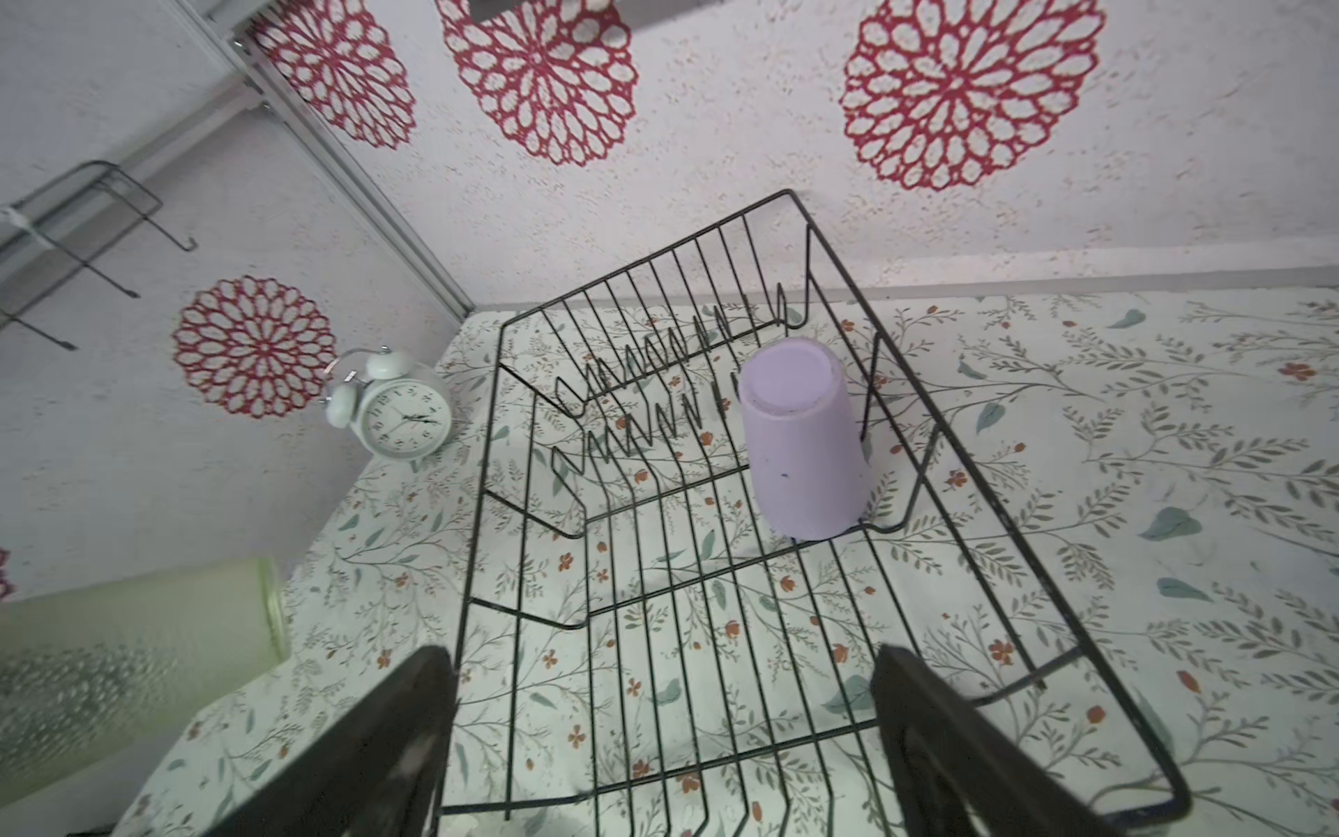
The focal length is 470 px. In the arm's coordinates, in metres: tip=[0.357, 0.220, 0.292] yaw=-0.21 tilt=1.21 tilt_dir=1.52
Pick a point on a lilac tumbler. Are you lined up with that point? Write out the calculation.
Lilac tumbler: at (802, 431)
Spot straight below the gripper: (835, 784)
Error right in the picture ≈ 0.033 m (measured parallel to the ground, though from here the point appears left of the landing spot)
Error up in the picture ≈ 0.142 m
Picture right, in the arm's axes = (cos(yaw), sin(yaw)) = (cos(-0.21), sin(-0.21)) = (0.978, -0.208)
Picture up, in the arm's axes = (-sin(yaw), cos(yaw)) = (0.208, 0.978)
Move = error right × picture right + error up × picture up = 0.033 × (0.978, -0.208) + 0.142 × (0.208, 0.978) = (0.062, 0.132) m
Target = tip + move = (0.357, 0.220) + (0.062, 0.132) = (0.419, 0.352) m
Distance to move = √(0.062² + 0.132²) = 0.146 m
Lined up (within 0.02 m)? 0.146 ≥ 0.02, so no
